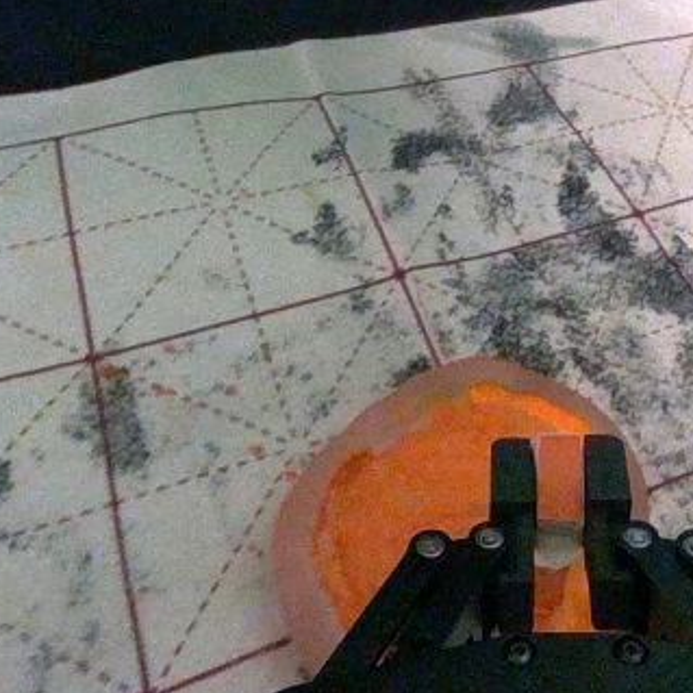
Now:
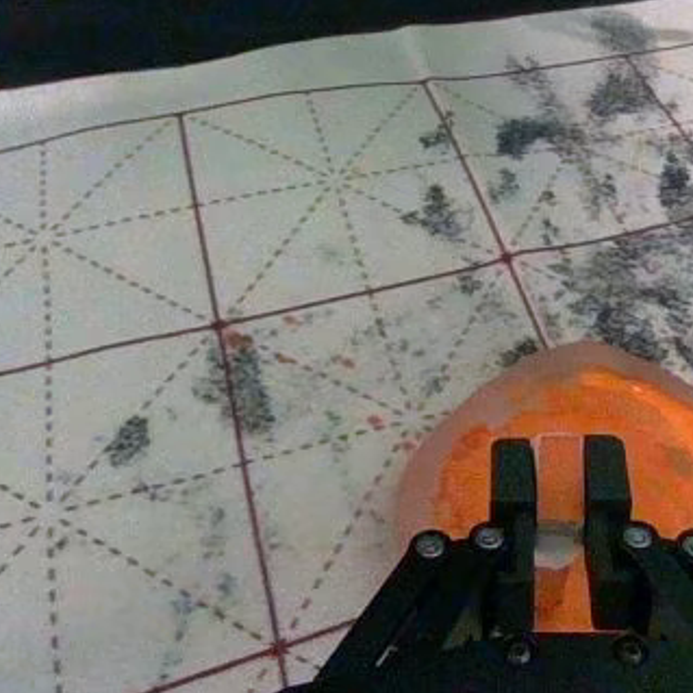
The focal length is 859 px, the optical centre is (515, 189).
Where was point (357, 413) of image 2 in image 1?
[238, 443]
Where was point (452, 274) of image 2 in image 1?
[343, 294]
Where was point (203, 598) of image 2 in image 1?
[65, 651]
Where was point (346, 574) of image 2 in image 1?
[222, 614]
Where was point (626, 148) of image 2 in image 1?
[525, 158]
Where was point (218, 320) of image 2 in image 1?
[92, 352]
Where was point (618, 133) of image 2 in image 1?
[517, 143]
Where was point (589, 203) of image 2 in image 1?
[487, 215]
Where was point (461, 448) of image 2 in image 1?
[343, 475]
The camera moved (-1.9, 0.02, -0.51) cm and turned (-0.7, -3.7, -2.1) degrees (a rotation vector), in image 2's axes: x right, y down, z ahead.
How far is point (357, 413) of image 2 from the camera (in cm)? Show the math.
In image 1: (238, 443)
Lens distortion: small
With the camera's turn undone = (238, 443) rotated by (0.7, 3.7, 2.1) degrees = (290, 418)
Disparity in x = 290 - 357 = -67 px
Pixels from centre = 290 - 515 = -225 px
Depth = (focal length × move right - pixels from centre × move ahead) / disparity = (859 × (-1.9) - (-225) × (-0.51)) / (-67) = (-1632.1 - 114.75) / (-67) = -1746.85 / (-67) = 26.1 cm
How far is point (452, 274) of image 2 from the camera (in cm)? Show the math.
In image 1: (343, 294)
Lens distortion: small
With the camera's turn undone = (343, 294) rotated by (0.7, 3.7, 2.1) degrees = (397, 277)
Disparity in x = 397 - 452 = -55 px
Pixels from centre = 397 - 515 = -118 px
Depth = (focal length × move right - pixels from centre × move ahead) / disparity = (859 × (-1.9) - (-118) × (-0.51)) / (-55) = (-1632.1 - 60.18) / (-55) = -1692.28 / (-55) = 30.8 cm
